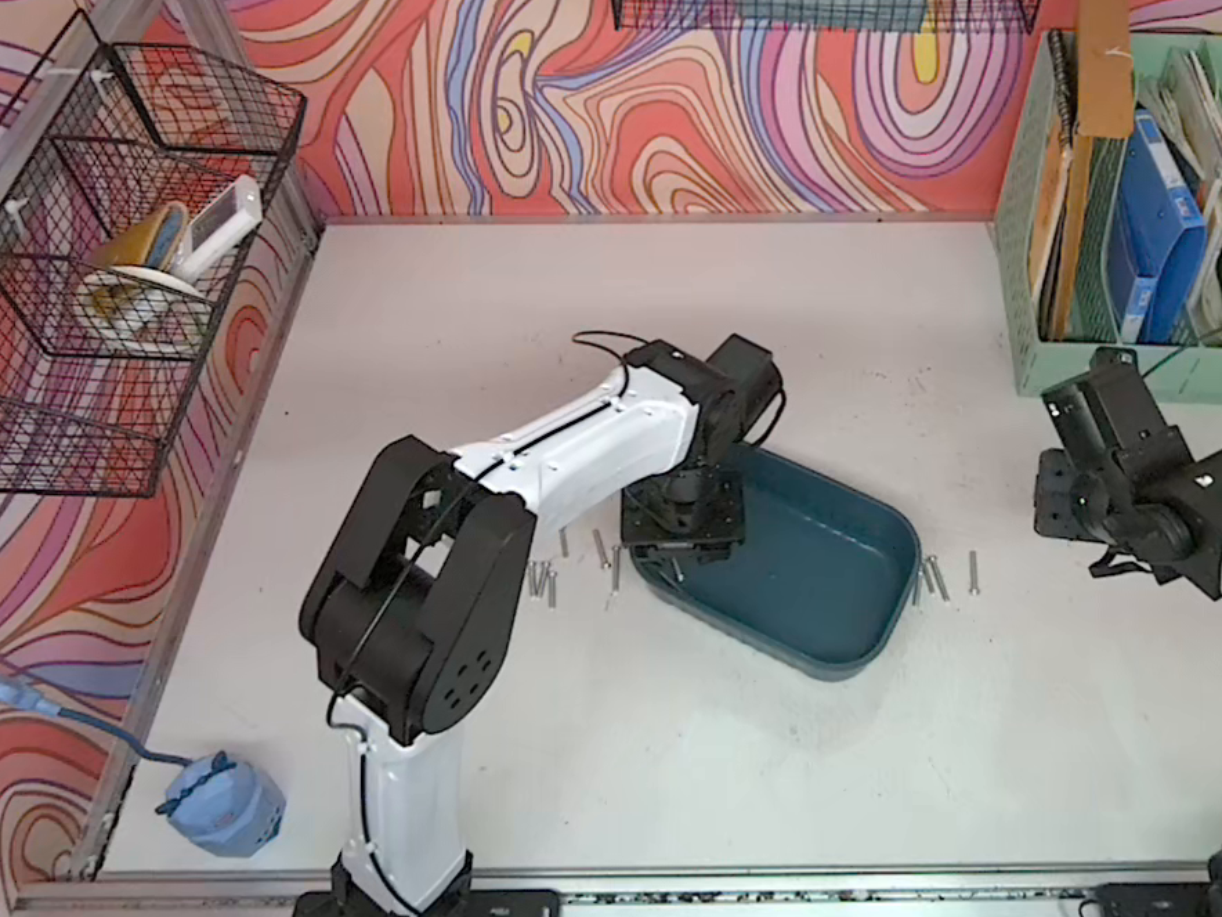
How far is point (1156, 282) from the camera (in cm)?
96.4
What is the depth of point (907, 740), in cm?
85.3
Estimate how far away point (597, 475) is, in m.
0.587
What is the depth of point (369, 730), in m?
0.541
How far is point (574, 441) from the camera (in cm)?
58.3
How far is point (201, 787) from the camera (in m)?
0.734
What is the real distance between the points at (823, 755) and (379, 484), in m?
0.491
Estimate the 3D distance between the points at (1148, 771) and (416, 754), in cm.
61.4
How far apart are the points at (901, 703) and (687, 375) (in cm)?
38.5
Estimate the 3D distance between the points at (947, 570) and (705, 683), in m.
0.245
